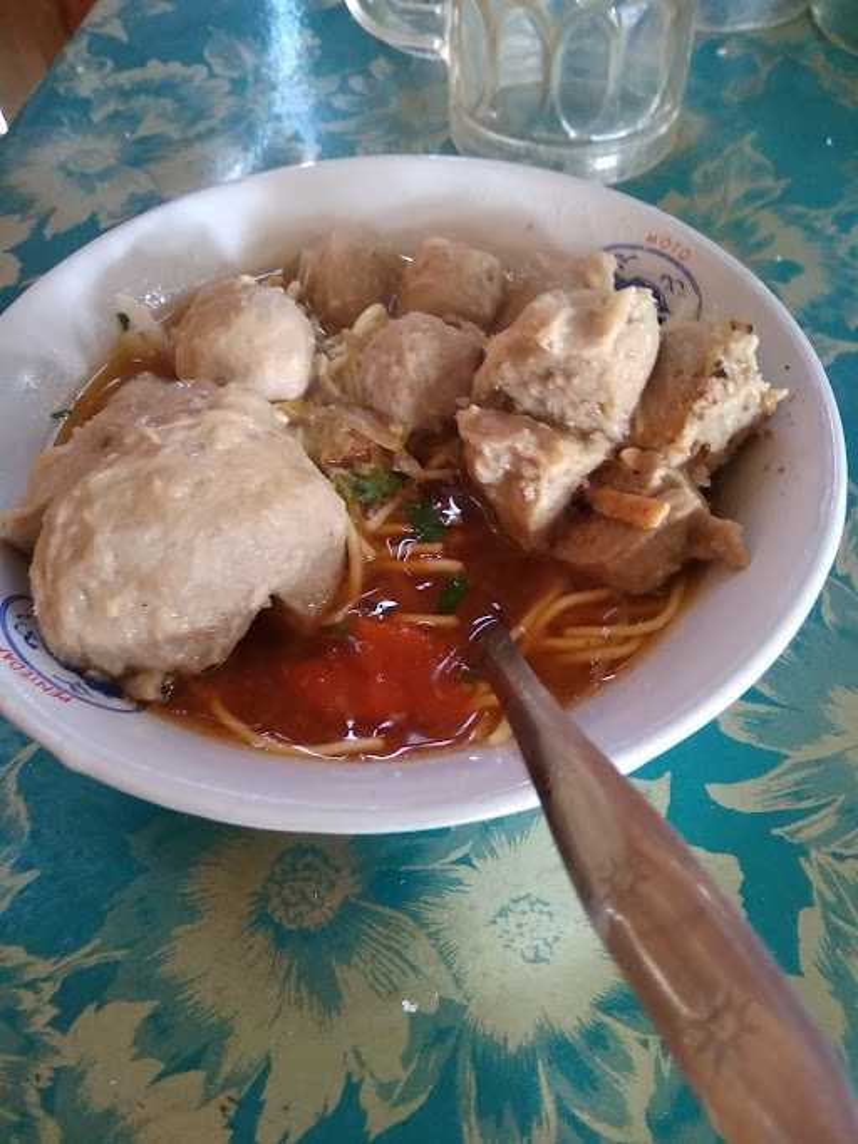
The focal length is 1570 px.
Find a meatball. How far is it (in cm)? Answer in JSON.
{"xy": [185, 545], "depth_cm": 33.6}
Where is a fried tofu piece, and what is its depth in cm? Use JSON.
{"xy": [575, 360], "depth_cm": 36.1}
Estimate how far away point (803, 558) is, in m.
0.334
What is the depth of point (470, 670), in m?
0.359
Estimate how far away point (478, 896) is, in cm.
33.4
